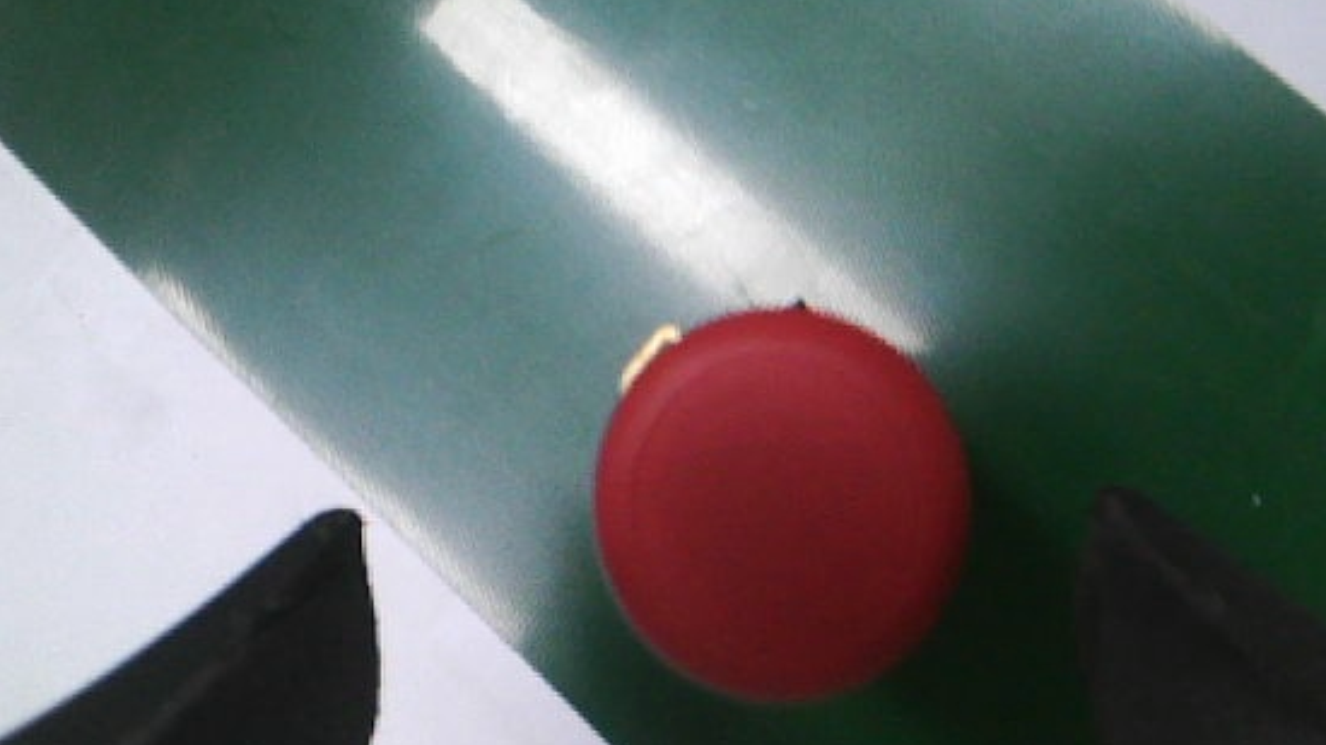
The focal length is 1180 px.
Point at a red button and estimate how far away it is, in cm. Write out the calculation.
Location: (784, 478)
Endpoints: (782, 312), (782, 700)
Size in pixels = 700 - 312 = 388 px
Real size ≈ 4.3 cm
Distance from the camera = focal length * real size / size in pixels = 1180 * 4.3 / 388 = 13.1 cm
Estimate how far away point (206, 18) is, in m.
0.213
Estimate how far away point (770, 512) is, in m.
0.131
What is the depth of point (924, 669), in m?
0.186
